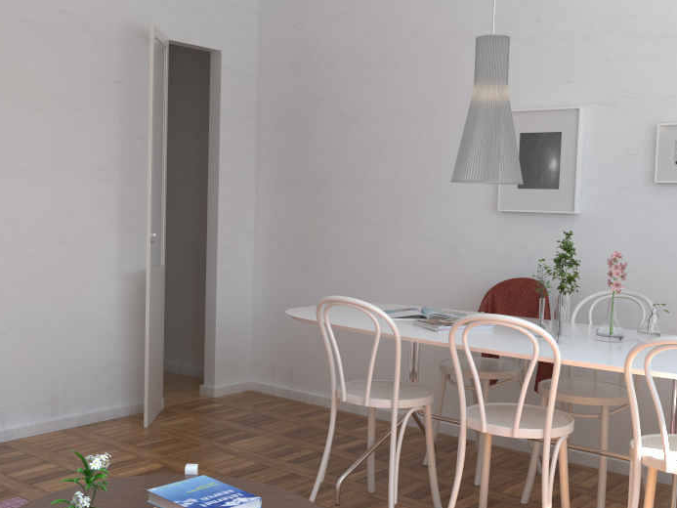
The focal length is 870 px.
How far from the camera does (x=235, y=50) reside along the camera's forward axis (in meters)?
5.53

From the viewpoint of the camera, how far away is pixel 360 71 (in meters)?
5.17

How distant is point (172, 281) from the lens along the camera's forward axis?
6.30m

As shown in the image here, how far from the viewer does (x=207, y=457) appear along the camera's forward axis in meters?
4.25

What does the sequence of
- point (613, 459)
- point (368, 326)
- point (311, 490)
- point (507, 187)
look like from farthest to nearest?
point (507, 187), point (613, 459), point (311, 490), point (368, 326)

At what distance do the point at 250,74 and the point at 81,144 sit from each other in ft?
4.55

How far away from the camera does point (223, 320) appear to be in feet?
18.3

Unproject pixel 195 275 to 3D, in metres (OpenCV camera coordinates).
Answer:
(-1.01, 0.16, 6.13)

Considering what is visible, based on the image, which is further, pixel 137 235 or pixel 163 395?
pixel 163 395

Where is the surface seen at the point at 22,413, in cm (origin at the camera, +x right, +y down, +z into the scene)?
(-165, 84, 450)

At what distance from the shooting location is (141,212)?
5.02 metres

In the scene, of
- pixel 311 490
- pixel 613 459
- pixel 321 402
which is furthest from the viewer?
pixel 321 402

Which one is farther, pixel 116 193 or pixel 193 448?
pixel 116 193

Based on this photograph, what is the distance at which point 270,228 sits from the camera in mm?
5668

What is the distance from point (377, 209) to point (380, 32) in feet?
3.38

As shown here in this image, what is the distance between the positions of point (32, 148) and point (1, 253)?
57cm

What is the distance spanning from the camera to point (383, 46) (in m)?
5.06

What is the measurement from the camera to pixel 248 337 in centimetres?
578

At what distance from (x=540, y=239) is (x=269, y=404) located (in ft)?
6.60

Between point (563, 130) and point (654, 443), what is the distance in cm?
191

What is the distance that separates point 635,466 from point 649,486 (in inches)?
11.4

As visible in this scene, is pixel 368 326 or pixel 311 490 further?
pixel 311 490

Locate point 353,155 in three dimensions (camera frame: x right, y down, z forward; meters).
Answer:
(0.09, -0.59, 5.22)
